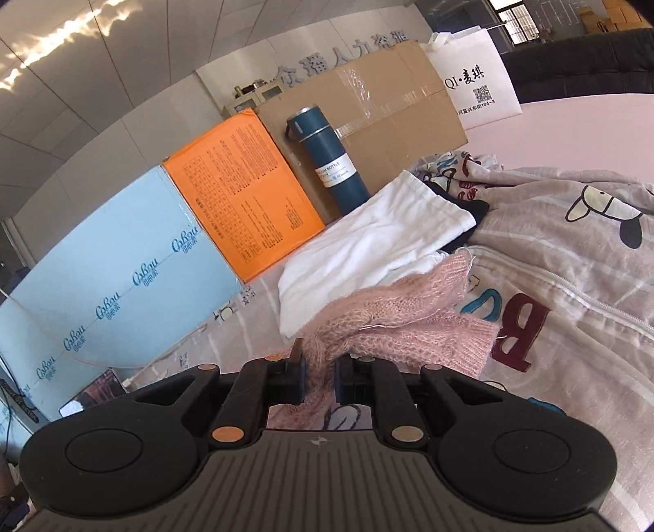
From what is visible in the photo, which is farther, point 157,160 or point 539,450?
point 157,160

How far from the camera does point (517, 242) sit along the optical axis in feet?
0.663

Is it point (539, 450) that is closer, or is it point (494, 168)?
point (539, 450)

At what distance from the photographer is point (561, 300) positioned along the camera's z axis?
0.145 m

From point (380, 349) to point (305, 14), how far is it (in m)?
4.699

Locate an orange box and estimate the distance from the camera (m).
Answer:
(241, 200), 0.537 m

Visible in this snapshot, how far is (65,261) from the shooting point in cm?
35.8

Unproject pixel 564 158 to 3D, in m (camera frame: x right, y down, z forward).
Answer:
(0.383, -0.176, 0.330)

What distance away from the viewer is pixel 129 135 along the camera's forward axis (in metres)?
3.091

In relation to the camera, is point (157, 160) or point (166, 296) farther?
point (157, 160)

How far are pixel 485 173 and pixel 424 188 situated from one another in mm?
89

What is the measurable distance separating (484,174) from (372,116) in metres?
0.329

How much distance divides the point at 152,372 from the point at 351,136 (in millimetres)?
542

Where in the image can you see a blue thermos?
(327, 163)

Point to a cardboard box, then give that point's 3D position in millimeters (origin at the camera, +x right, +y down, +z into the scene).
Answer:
(388, 122), at (148, -306, 558)

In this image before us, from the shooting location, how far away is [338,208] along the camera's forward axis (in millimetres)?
549

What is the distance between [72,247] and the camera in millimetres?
364

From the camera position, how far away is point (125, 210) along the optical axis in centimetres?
40.9

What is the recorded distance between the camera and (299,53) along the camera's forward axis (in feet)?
11.732

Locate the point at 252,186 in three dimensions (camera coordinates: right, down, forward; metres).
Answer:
(-0.117, -0.157, 0.535)
